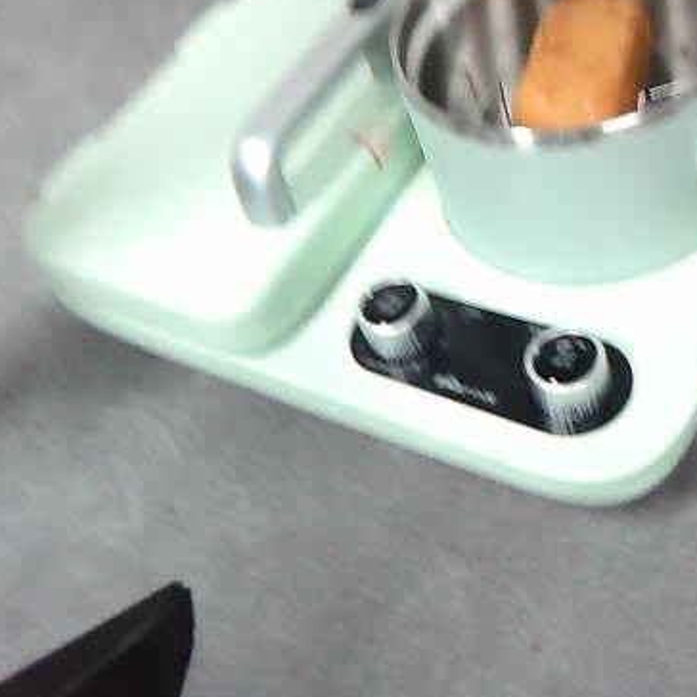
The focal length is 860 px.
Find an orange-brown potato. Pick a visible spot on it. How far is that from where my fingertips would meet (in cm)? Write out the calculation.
Where the fingertips would meet: pixel (472, 608), depth ≈ 12.3 cm
Orange-brown potato: pixel (583, 60), depth ≈ 35.0 cm
Forward = object depth − fingertip depth = 35.0 − 12.3 = 22.7 cm
Right of the fingertips ≈ 4.7 cm
Down from the fingertips ≈ -16.8 cm
Total distance = √(forward² + right² + down²) = √(22.7² + 4.7² + (-16.8)²) = 28.6 cm
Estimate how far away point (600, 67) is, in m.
0.349
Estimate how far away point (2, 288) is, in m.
0.565
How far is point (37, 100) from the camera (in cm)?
68.6
